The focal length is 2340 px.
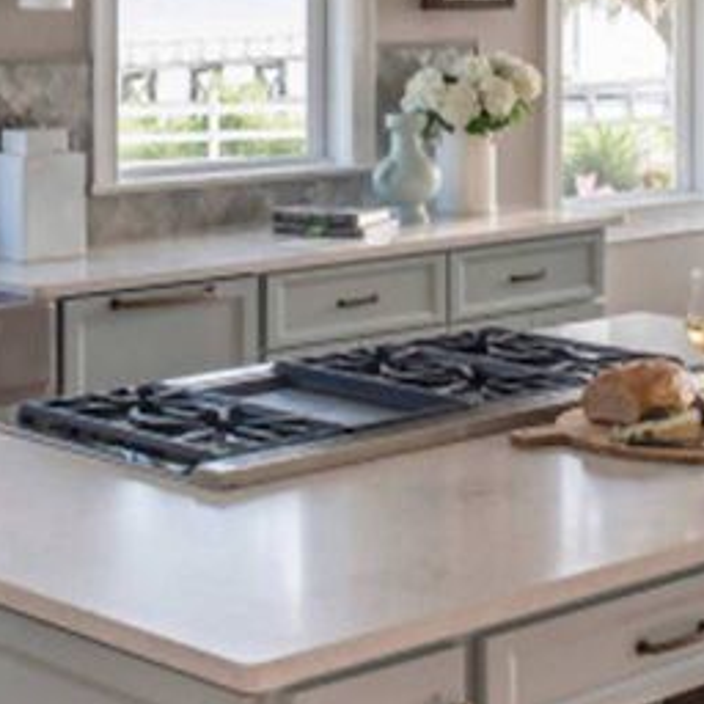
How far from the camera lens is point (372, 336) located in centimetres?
592

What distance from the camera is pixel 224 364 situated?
220 inches

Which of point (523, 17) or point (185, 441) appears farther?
point (523, 17)

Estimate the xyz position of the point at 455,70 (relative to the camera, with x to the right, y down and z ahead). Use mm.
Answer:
(291, -793, 6624)

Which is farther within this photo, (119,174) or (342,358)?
(119,174)

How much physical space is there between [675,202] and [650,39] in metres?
0.54

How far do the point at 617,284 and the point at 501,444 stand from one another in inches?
159

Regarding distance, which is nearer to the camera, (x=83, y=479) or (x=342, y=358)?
(x=83, y=479)

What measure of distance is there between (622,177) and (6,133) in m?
2.52

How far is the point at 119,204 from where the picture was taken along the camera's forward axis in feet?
19.9

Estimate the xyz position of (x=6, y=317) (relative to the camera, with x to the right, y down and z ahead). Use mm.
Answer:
(-743, -73, 5097)

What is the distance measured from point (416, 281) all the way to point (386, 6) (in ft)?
3.32

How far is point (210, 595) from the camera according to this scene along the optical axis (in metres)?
2.53

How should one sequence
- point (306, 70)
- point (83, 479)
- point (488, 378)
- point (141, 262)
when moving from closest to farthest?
1. point (83, 479)
2. point (488, 378)
3. point (141, 262)
4. point (306, 70)

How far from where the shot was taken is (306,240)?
236 inches

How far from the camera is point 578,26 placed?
24.3ft

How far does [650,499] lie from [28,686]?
0.85 meters

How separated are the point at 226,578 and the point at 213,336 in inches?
117

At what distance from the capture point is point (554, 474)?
314cm

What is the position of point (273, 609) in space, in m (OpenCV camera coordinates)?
(-0.08, 0.27, 2.48)

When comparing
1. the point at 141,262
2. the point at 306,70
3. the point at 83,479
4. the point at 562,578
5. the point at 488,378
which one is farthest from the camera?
the point at 306,70

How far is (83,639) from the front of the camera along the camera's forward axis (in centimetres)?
252

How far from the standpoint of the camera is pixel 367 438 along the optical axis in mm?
3256
